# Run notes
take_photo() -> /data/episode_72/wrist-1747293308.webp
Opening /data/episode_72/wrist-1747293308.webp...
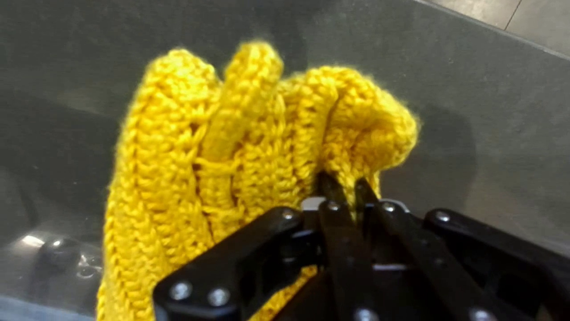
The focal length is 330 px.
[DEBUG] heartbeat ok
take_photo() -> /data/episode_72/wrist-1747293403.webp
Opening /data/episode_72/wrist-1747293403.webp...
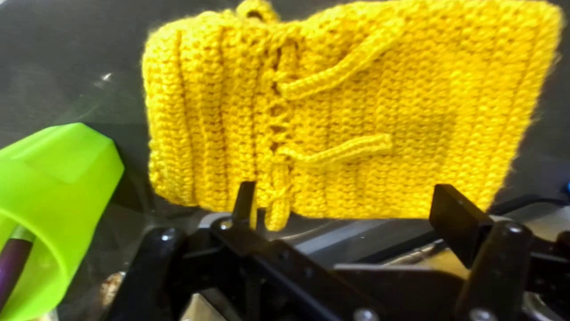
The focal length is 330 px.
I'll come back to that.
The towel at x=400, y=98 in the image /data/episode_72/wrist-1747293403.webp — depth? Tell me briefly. Maybe 200 mm.
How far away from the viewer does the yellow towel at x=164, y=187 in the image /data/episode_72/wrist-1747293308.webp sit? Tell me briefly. The camera is 143 mm from the yellow towel at x=164, y=187 in the image /data/episode_72/wrist-1747293308.webp.
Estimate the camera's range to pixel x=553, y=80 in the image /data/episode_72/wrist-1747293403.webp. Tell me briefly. About 249 mm.
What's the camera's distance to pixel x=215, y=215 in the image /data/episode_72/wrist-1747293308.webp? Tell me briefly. Depth: 150 mm.
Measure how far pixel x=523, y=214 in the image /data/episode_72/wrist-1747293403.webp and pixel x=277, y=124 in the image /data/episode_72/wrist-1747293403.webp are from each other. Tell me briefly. Straight line: 251 mm.
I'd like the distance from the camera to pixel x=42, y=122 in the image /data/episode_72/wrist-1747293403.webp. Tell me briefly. 243 mm or so.
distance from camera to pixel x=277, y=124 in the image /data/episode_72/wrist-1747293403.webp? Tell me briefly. It's about 206 mm away.
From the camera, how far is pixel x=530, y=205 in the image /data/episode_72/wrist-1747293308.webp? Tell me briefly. Estimated at 202 mm.
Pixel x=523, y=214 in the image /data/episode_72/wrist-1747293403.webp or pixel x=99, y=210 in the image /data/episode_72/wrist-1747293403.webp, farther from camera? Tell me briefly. Pixel x=523, y=214 in the image /data/episode_72/wrist-1747293403.webp is the more distant one.
